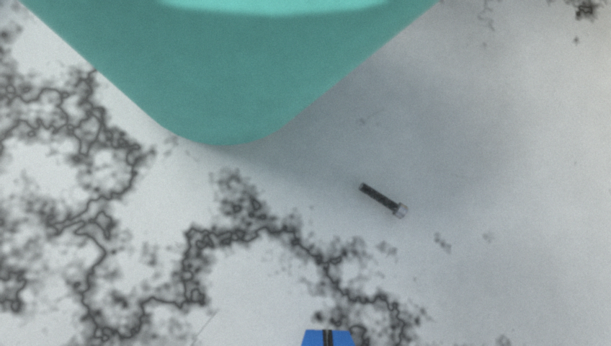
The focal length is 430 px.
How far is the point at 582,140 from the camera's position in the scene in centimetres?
15.8

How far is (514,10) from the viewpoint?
0.164 meters

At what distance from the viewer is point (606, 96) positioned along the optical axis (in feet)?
0.539

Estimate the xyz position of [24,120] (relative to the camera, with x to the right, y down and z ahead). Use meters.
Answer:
(-0.079, -0.015, 0.122)

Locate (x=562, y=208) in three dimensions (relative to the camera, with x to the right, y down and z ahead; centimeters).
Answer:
(9.0, 1.2, 15.1)

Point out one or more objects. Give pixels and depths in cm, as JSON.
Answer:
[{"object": "bolt", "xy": [385, 201], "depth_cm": 13.5}]

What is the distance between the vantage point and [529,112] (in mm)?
156

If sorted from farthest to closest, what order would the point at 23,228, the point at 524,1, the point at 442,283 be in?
1. the point at 524,1
2. the point at 442,283
3. the point at 23,228

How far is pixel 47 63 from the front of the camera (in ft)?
0.414

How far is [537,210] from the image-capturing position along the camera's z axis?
14.9cm

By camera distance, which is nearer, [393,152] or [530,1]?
[393,152]

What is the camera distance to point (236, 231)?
0.128 meters

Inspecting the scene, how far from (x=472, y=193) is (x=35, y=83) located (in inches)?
5.47

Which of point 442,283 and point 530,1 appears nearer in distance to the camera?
point 442,283

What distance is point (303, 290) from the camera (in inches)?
5.05

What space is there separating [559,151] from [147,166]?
140mm

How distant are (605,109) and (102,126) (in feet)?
0.578
